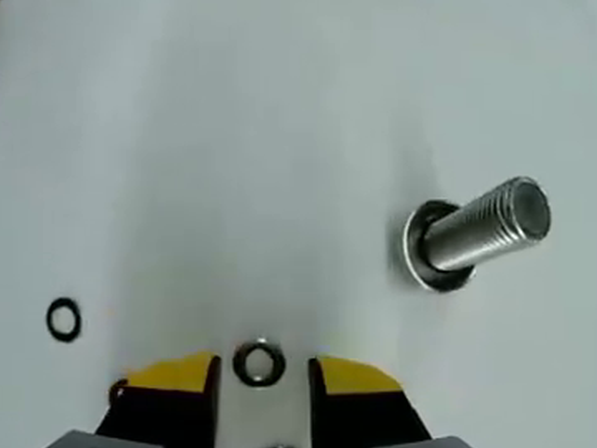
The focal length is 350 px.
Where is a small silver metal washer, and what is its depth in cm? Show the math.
Pixel: (241, 364)
Edges: (232, 364), (286, 364)
Apparent size = 286 - 232 = 54 px
Actual size ~ 2.0 cm
Distance from the camera = focal length * actual size / apparent size = 350 * 2.0 / 54 = 13.0 cm
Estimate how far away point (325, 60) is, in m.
0.160
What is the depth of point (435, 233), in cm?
10.8
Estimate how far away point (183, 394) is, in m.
0.079
